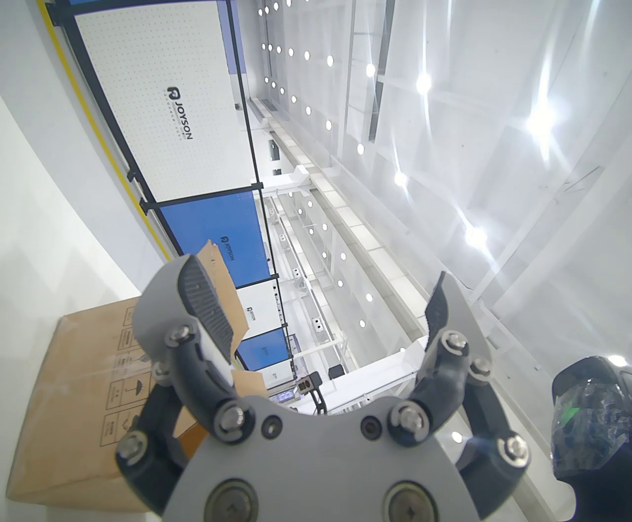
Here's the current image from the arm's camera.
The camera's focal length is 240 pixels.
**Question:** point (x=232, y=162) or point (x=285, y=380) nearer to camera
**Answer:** Point (x=232, y=162)

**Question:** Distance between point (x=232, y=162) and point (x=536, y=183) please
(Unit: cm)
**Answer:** Around 596 cm

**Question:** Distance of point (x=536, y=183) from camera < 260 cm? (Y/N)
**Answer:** N

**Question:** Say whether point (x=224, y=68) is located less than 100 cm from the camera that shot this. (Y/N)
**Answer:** N

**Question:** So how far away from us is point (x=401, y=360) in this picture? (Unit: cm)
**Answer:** Around 714 cm

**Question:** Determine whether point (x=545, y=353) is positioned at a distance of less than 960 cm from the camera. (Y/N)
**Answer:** Y

